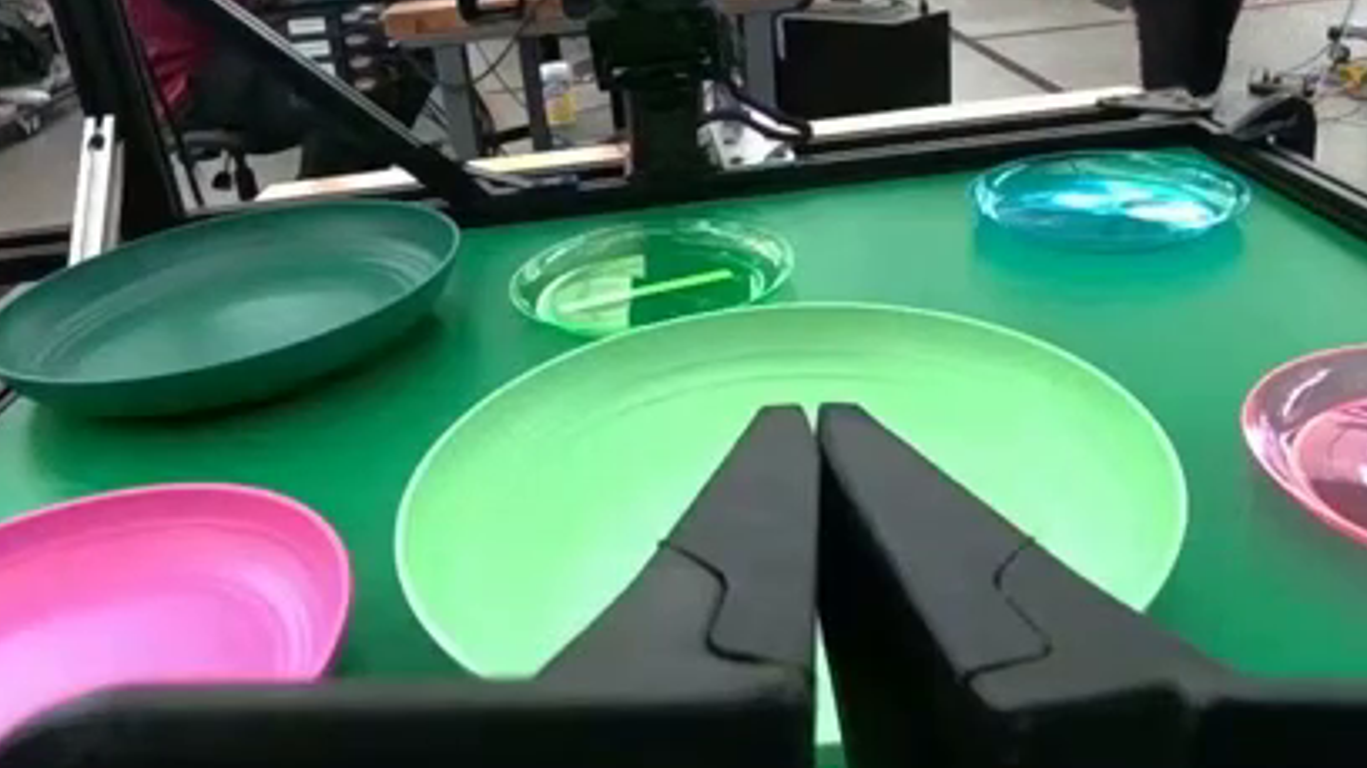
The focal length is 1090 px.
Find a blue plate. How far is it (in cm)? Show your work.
Position in the image: (1093, 199)
Endpoints: (976, 199), (1248, 199)
Apparent size = 1248 - 976 = 272 px
Physical size: about 14.9 cm
Distance = focal length * physical size / apparent size = 1090 * 14.9 / 272 = 59.7 cm
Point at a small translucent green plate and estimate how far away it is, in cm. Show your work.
Position in the image: (634, 276)
Endpoints: (516, 301), (784, 243)
Apparent size = sqrt((784 - 516)^2 + (301 - 243)^2) = 274 px
Physical size: about 15.5 cm
Distance = focal length * physical size / apparent size = 1090 * 15.5 / 274 = 61.7 cm
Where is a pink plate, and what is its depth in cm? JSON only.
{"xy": [155, 585], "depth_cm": 38.1}
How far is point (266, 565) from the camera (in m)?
0.38
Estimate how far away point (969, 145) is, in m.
0.74
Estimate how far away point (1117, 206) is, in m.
0.62
